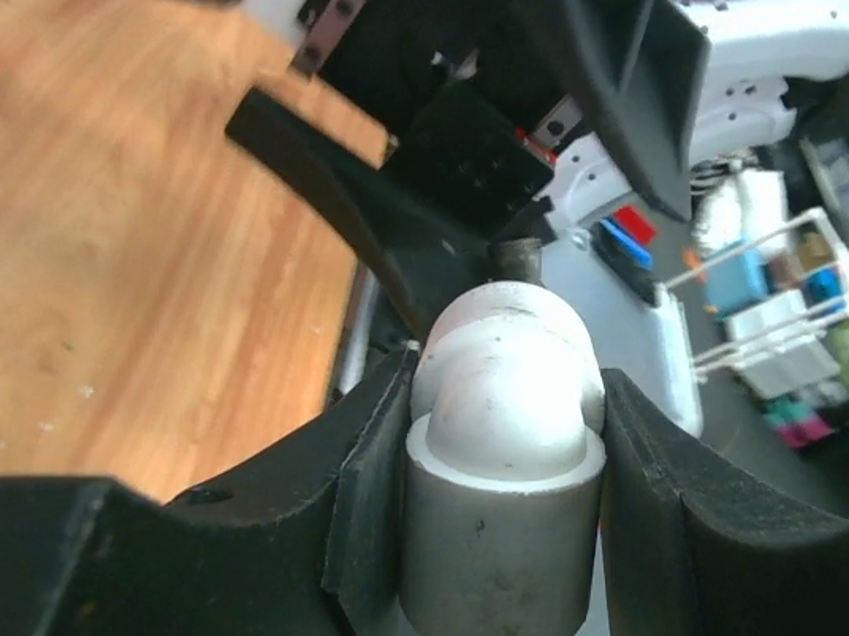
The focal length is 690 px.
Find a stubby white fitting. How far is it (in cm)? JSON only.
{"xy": [506, 451], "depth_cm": 10.2}
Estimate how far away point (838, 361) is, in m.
3.91
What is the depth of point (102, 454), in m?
0.34
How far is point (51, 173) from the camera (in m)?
0.39
